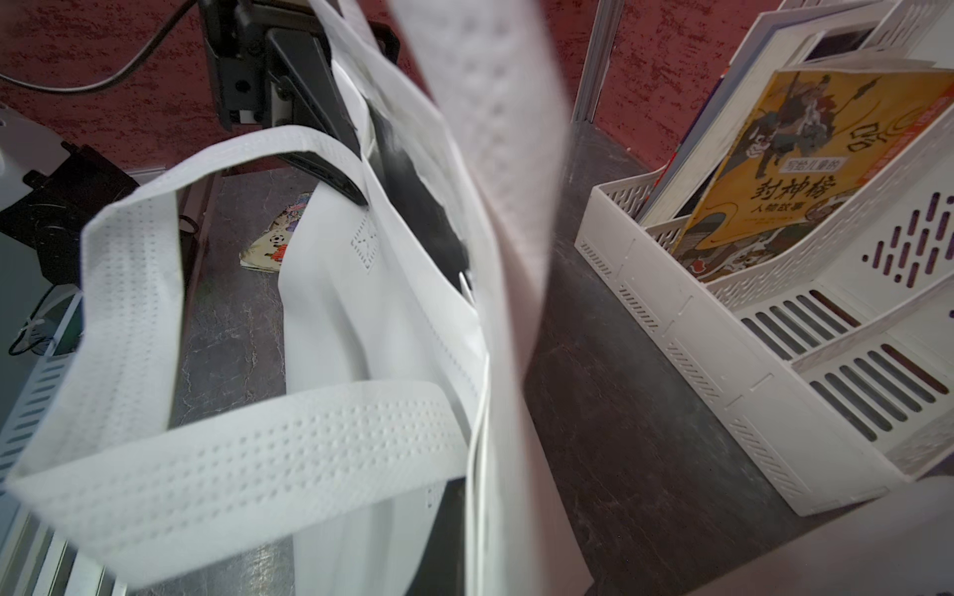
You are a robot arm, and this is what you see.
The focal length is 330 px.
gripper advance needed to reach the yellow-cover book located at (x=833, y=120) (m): 0.22
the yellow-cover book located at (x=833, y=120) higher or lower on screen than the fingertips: higher
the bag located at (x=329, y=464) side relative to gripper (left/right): left
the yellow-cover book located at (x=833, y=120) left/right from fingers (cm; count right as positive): +28
